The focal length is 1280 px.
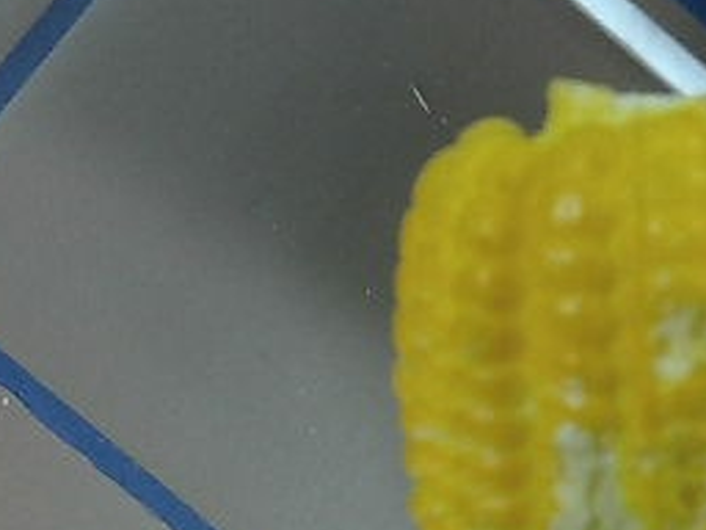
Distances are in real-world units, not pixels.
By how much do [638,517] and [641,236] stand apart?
2.7 cm

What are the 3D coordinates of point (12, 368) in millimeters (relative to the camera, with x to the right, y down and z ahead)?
(-113, 35, 450)

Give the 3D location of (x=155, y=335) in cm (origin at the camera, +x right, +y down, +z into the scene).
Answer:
(-6.5, 2.4, 44.5)

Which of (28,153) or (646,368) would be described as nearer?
(646,368)

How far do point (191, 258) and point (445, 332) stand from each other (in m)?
0.325

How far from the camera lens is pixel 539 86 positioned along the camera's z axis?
43.0 centimetres

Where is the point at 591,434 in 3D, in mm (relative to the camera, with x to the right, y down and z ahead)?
(22, 16, 117)

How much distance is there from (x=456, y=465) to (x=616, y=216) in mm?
29

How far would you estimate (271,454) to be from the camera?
44.1cm

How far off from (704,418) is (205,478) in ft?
1.129

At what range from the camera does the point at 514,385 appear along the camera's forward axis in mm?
120

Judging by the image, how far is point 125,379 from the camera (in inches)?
17.56

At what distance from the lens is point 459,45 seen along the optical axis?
432 millimetres

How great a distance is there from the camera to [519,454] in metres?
0.121

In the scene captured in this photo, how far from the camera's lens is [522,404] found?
12.0 cm

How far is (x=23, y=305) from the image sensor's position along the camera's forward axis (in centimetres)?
44.9

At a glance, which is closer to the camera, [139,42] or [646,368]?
[646,368]

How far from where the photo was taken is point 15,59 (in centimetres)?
44.7

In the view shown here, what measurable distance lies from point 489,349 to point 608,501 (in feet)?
0.060
